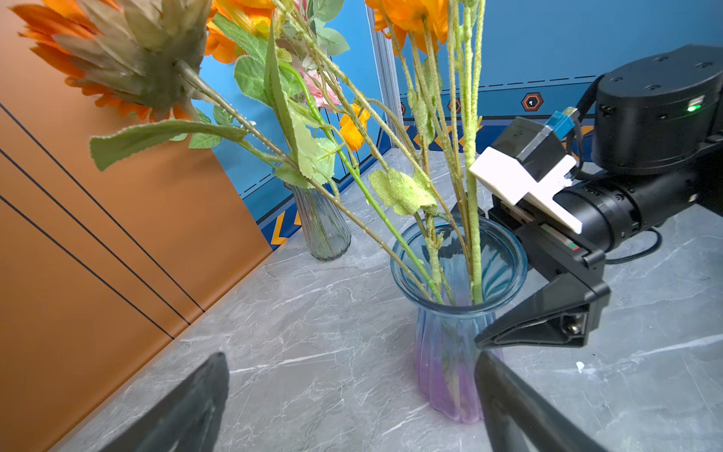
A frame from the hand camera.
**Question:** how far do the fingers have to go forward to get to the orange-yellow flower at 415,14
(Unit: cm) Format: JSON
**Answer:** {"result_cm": 17.0}

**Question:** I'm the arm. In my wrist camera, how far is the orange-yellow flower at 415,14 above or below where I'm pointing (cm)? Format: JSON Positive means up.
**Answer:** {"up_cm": 13.2}

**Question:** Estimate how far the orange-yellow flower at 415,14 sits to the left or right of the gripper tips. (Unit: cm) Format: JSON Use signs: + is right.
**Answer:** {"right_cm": 4.6}

